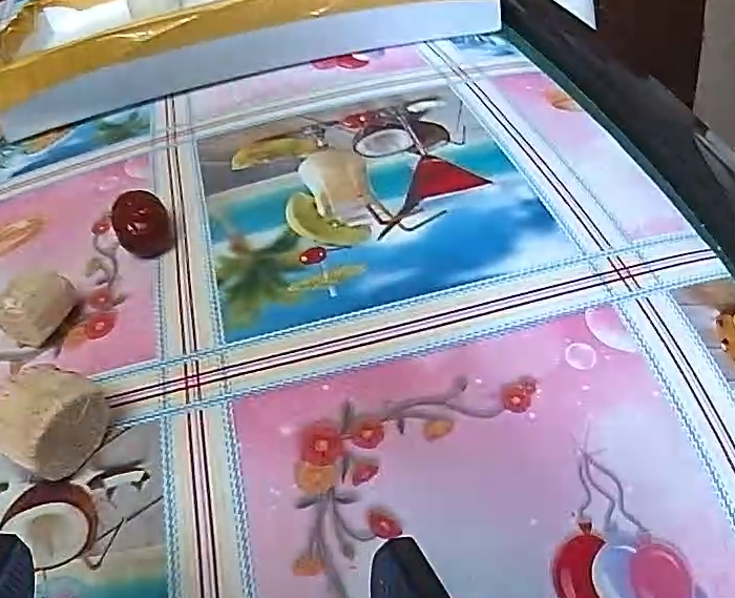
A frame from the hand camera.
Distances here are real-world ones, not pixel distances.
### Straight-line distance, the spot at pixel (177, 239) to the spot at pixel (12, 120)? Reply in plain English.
The direct distance between the spot at pixel (177, 239) and the spot at pixel (12, 120) works out to 0.154 m.

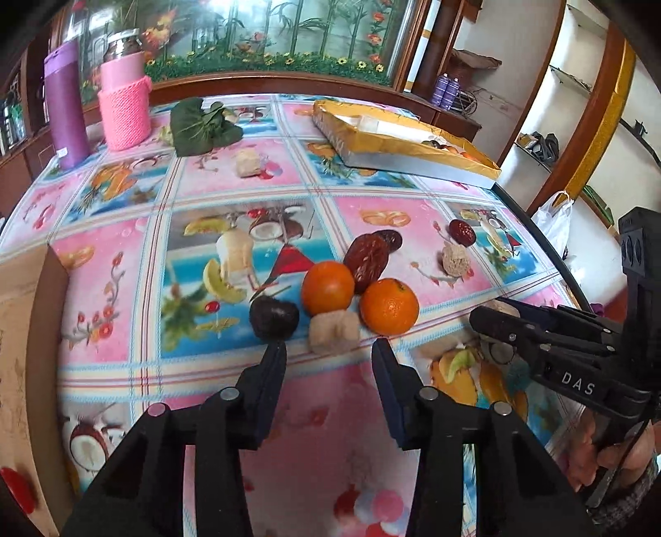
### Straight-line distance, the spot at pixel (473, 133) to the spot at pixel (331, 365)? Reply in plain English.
The direct distance between the spot at pixel (473, 133) and the spot at pixel (331, 365) works out to 1.755 m.

